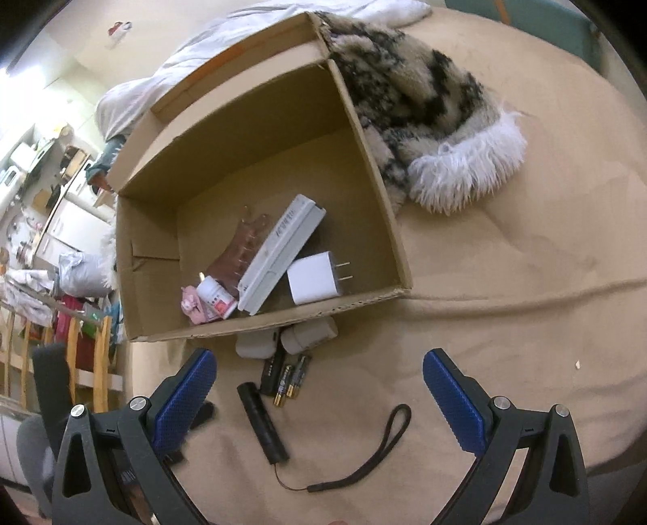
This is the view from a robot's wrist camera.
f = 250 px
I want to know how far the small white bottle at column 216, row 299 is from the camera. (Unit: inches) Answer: 9.8 in
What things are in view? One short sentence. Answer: There is an open box holding a white charger, a long white item, a small bottle and a pink object, with batteries, white bottles, a black device with a wrist strap and a furry fabric around it.
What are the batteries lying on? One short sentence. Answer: They are lying on a beige cloth.
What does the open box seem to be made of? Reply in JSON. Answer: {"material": "cardboard"}
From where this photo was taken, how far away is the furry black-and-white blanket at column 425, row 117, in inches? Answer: 8.7 in
